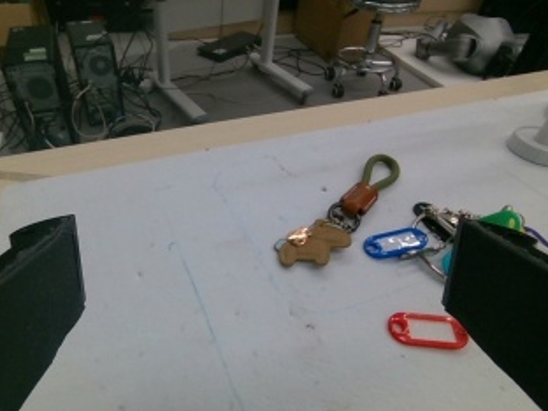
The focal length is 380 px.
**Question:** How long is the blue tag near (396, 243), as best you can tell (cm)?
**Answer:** about 4.7 centimetres

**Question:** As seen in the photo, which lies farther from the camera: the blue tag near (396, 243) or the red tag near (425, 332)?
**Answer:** the blue tag

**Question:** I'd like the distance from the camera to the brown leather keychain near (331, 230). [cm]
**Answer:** about 29.0 centimetres

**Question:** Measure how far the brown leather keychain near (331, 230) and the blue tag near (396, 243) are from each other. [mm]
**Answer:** about 50 millimetres

